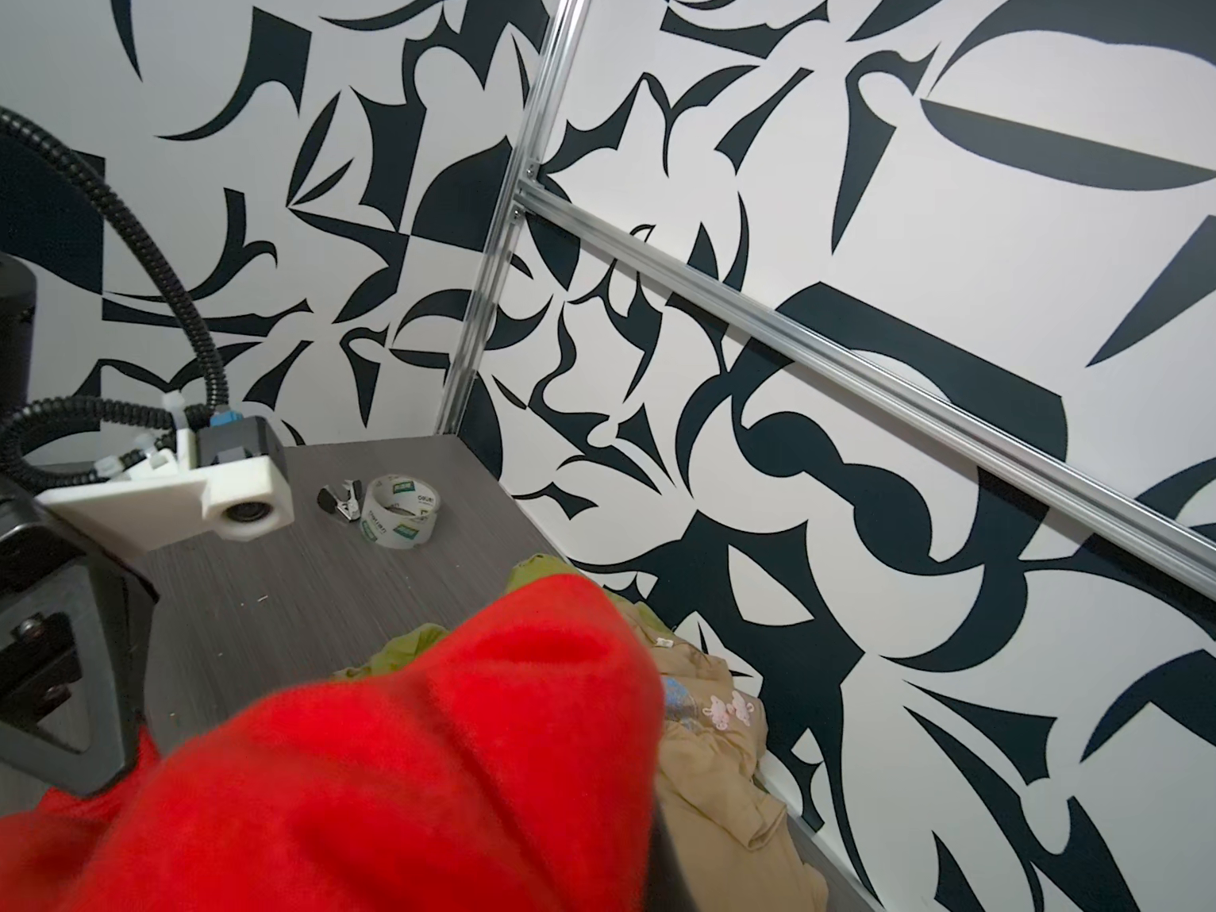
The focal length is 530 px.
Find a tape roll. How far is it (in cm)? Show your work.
Position in the image: (404, 526)
Edges: (392, 548), (407, 476)
Size in pixels = √((407 − 392)² + (548 − 476)²) = 74 px
True size ≈ 9.8 cm
Depth = focal length × true size ÷ size in pixels = 530 × 9.8 ÷ 74 = 70.2 cm
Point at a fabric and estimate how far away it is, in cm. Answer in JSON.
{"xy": [394, 648], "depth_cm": 49.5}
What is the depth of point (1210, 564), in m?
0.37
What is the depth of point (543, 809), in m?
0.07
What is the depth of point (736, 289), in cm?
62.0
